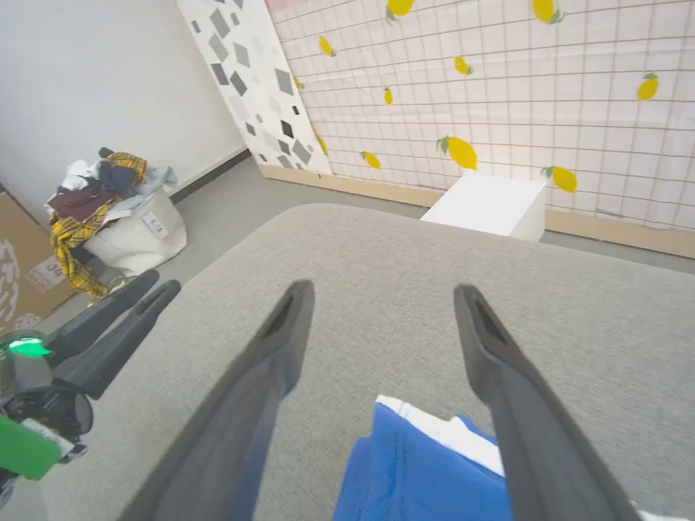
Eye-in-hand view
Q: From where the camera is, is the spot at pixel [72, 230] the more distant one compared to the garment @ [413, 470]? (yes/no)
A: Yes
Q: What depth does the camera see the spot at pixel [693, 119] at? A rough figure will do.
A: About 55 cm
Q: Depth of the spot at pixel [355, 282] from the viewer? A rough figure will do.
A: About 42 cm
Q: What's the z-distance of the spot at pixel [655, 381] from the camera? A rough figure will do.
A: About 24 cm
